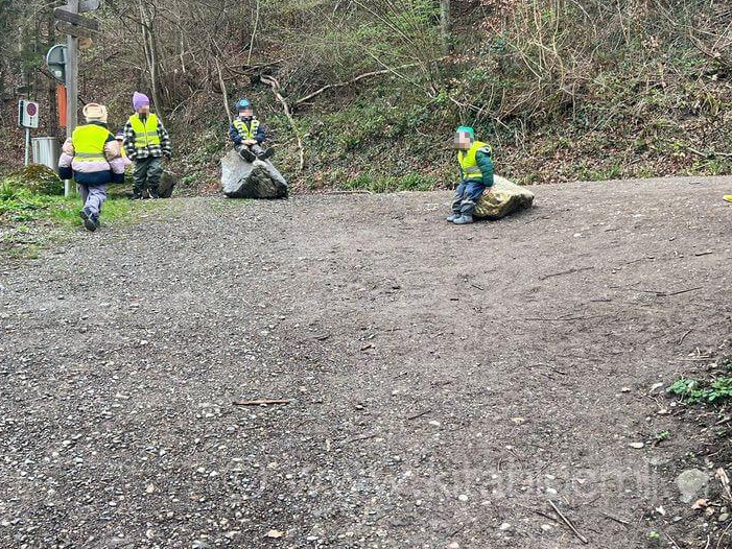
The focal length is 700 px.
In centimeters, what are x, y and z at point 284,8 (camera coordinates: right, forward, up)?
(-202, 1723, 667)

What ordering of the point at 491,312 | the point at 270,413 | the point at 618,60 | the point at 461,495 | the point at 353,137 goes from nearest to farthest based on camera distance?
the point at 461,495, the point at 270,413, the point at 491,312, the point at 618,60, the point at 353,137

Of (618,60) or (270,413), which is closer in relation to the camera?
(270,413)

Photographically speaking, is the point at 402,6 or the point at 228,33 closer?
the point at 402,6

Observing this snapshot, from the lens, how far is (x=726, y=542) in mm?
2954

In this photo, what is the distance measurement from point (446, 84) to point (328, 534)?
1317 centimetres

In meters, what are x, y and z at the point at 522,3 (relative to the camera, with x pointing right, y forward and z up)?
(3.09, 13.18, 5.36)

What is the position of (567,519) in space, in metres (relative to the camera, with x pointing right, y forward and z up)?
(0.94, 3.29, -1.13)

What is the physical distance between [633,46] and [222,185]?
9.03m

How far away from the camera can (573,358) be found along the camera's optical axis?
4693 millimetres

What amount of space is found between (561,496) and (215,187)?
14.5 meters

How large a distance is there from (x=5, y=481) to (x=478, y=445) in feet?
7.97

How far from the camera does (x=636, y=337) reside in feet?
15.6

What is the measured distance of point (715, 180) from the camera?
31.5 ft

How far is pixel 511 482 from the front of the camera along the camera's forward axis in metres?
3.59

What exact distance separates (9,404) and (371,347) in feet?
7.57

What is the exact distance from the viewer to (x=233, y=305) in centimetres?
628

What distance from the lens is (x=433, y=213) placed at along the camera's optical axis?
33.0ft

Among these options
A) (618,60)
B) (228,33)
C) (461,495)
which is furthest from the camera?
(228,33)

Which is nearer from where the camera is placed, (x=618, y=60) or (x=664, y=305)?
(x=664, y=305)

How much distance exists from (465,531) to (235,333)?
9.33 feet

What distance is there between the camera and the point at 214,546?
3325 mm

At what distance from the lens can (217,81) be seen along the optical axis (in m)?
20.4
